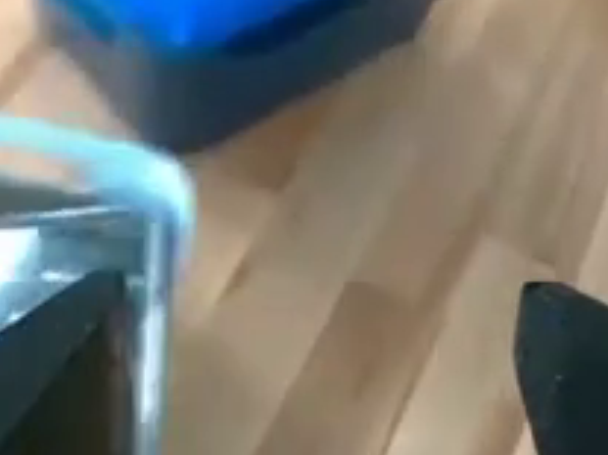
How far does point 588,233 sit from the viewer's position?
0.450 meters

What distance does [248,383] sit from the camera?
0.388 m

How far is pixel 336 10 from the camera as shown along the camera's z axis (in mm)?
425

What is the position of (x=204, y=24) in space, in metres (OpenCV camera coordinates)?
(-0.040, -0.081, 0.374)

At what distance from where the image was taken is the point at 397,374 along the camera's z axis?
398mm

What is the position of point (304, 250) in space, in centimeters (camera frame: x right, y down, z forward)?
(-0.1, 1.0, 42.4)

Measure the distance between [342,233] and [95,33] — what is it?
140 mm

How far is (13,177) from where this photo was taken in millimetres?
348

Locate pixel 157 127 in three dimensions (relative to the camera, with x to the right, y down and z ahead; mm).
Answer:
(-67, -46, 428)

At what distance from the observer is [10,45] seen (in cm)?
46.5

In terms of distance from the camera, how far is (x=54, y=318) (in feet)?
0.295

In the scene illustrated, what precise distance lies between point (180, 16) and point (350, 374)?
0.526 ft

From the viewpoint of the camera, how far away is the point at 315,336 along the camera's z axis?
0.402m

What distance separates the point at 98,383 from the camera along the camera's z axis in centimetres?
8.9
